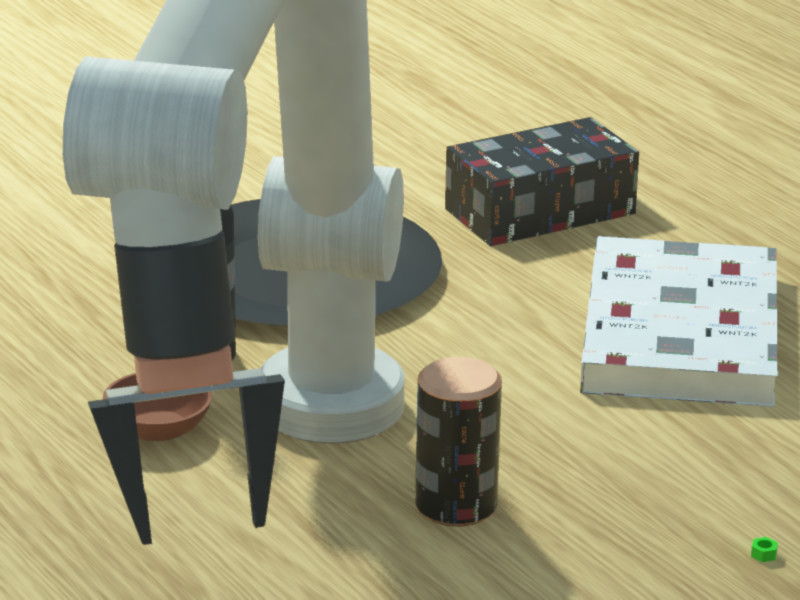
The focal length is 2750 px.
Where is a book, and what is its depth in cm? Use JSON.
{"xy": [682, 322], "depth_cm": 242.5}
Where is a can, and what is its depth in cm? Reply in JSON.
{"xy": [458, 441], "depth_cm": 214.0}
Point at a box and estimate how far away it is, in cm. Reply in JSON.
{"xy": [541, 180], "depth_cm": 261.3}
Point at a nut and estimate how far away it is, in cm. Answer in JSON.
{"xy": [764, 549], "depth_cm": 214.0}
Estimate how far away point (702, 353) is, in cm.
237.5
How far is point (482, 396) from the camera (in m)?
2.127
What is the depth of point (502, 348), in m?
2.442
